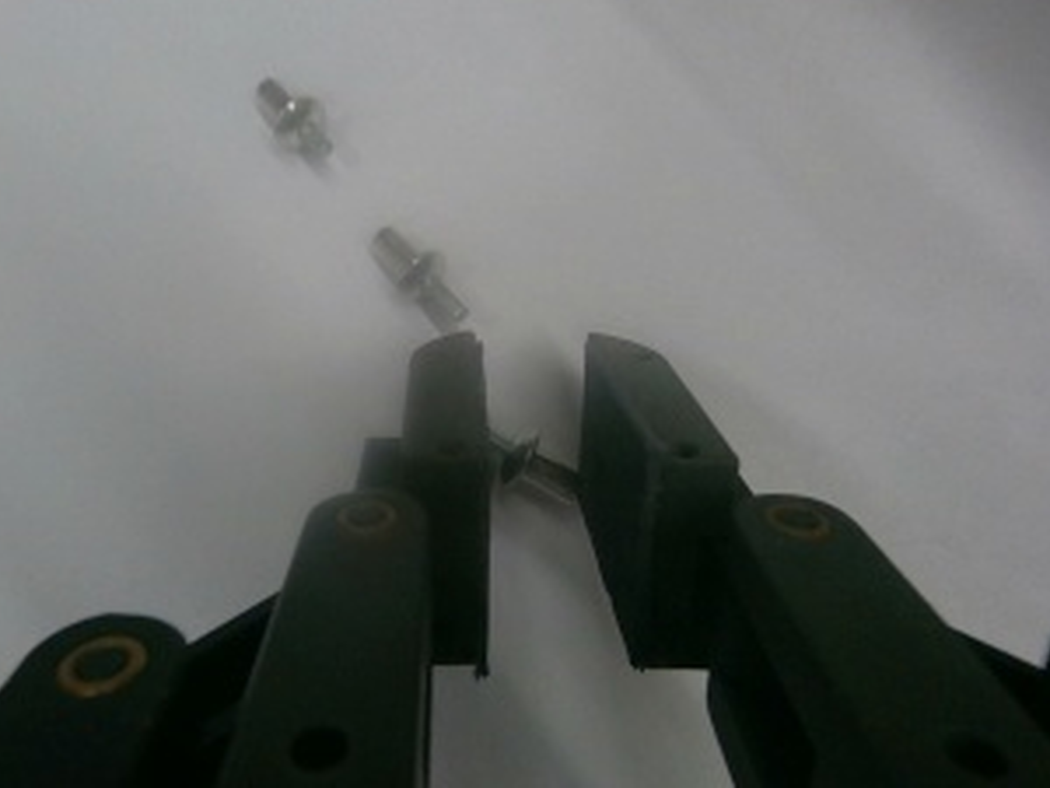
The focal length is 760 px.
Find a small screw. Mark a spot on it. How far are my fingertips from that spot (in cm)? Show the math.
Where the fingertips would meet: at (520, 425), depth ≈ 11.2 cm
Small screw: at (414, 271), depth ≈ 11.5 cm
Forward = object depth - fingertip depth = 11.5 - 11.2 = 0.3 cm
Right of the fingertips ≈ -1.6 cm
Down from the fingertips ≈ -2.3 cm
Straight-line distance = sqrt(forward^2 + right^2 + down^2) = sqrt(0.3^2 + (-1.6)^2 + (-2.3)^2) = 2.8 cm
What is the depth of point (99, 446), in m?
0.116
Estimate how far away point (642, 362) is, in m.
0.090
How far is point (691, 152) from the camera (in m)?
0.120
